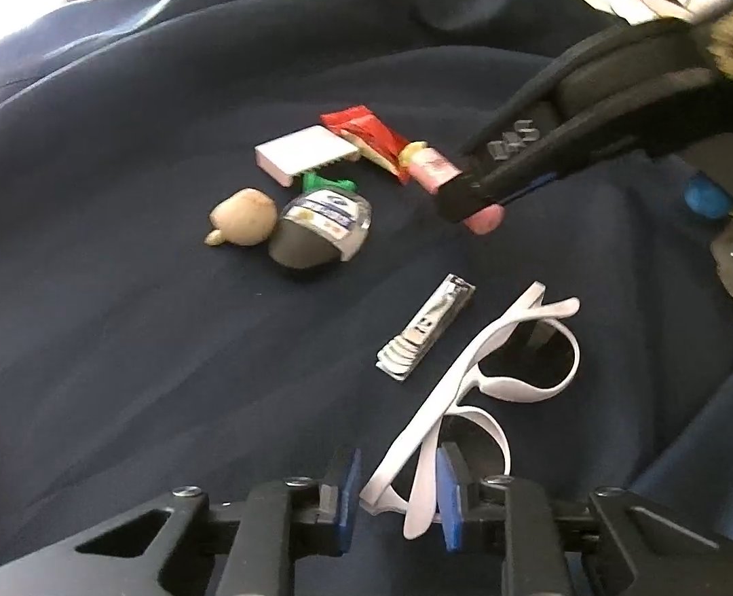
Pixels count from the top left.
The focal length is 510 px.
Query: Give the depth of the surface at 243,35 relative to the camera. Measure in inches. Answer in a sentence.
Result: In camera coordinates, the surface at 243,35 has a depth of 11.3 inches.
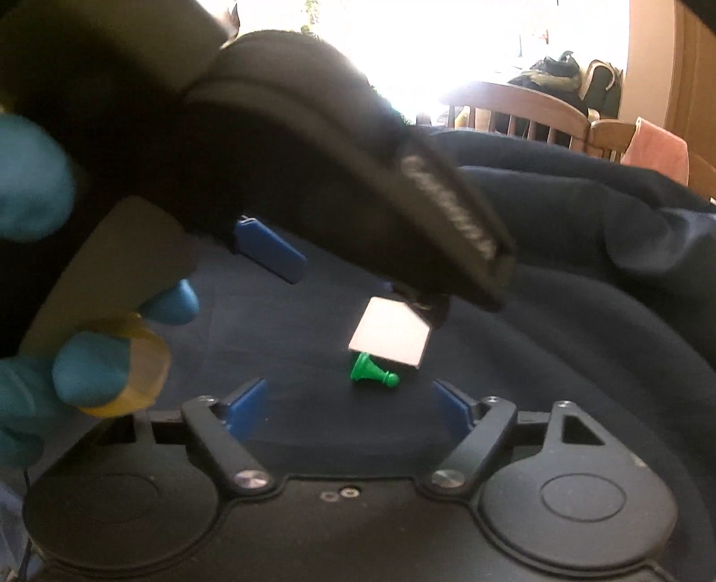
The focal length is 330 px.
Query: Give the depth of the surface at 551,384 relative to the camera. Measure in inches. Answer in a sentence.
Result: In camera coordinates, the surface at 551,384 has a depth of 6.3 inches.
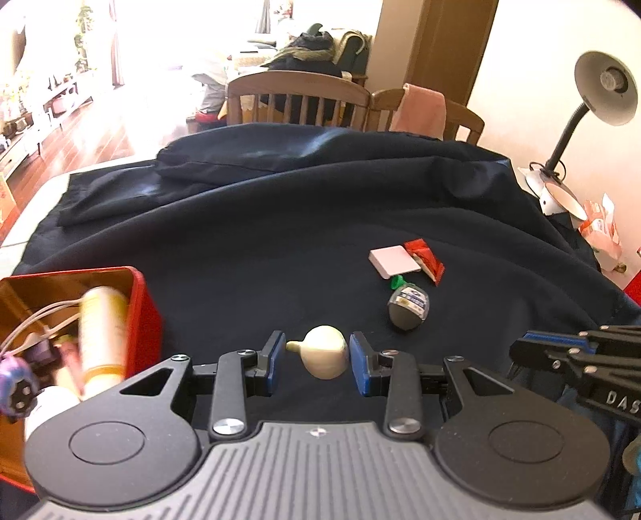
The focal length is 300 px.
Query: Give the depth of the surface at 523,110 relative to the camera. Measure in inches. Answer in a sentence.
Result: In camera coordinates, the surface at 523,110 has a depth of 28.8 inches.
